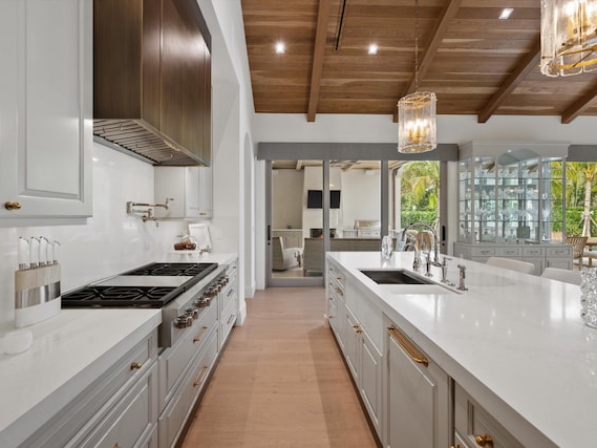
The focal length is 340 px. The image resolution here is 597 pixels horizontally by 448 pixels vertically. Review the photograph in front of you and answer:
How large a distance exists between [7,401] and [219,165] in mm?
3423

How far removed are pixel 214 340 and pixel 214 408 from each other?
48cm

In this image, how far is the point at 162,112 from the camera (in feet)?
5.61

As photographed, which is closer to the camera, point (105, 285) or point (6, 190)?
point (6, 190)

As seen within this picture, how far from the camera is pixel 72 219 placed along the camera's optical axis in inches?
48.3

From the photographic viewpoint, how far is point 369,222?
6234 mm

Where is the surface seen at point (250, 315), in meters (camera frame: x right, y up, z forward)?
(-0.61, -1.14, 4.25)

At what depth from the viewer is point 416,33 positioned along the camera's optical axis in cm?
443

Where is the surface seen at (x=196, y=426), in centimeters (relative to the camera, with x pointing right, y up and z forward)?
(-61, -121, 201)

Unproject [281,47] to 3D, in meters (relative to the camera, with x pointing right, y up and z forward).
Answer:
(-0.23, 2.41, 4.65)

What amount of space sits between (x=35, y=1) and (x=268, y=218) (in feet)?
16.4

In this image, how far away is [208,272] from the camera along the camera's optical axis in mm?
2419

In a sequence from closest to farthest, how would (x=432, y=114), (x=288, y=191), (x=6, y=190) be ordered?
1. (x=6, y=190)
2. (x=432, y=114)
3. (x=288, y=191)

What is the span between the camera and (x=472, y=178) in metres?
5.56

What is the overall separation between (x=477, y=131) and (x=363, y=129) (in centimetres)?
200

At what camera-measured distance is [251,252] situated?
16.8ft

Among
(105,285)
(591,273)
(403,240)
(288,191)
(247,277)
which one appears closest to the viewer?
(591,273)

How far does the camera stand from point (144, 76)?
1.47m

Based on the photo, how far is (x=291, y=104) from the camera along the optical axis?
18.7 ft

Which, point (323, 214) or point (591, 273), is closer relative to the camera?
point (591, 273)

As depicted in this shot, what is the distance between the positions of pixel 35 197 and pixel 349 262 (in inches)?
91.9

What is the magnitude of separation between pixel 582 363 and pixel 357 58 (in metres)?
4.90

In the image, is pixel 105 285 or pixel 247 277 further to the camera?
pixel 247 277
